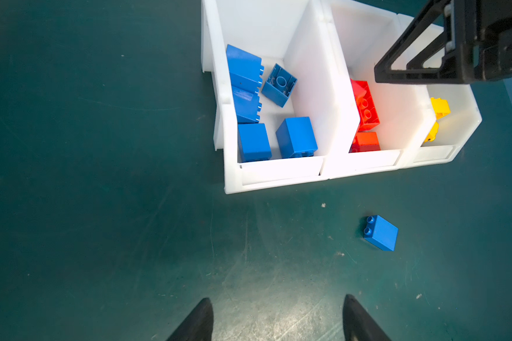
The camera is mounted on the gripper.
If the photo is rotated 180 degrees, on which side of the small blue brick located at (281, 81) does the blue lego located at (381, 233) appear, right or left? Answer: left
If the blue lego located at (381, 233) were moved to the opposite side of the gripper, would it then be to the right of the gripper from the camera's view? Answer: no
